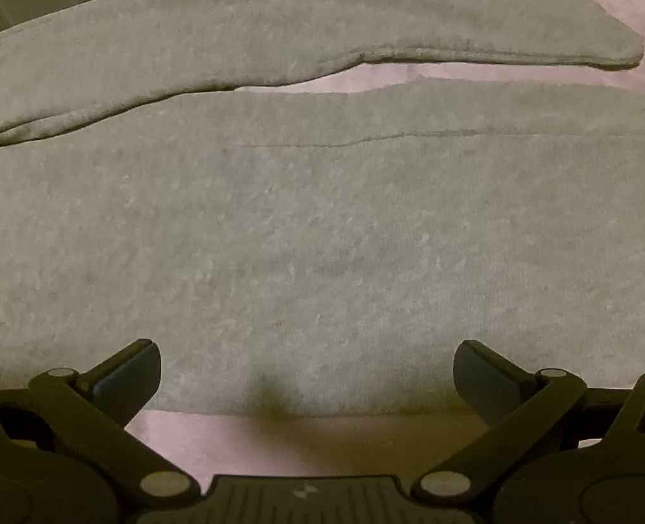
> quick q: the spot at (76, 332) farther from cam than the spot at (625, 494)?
yes
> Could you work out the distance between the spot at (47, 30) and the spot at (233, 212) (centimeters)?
27.5 cm
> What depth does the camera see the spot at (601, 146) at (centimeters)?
26.0 cm
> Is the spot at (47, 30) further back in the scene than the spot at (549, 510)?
yes
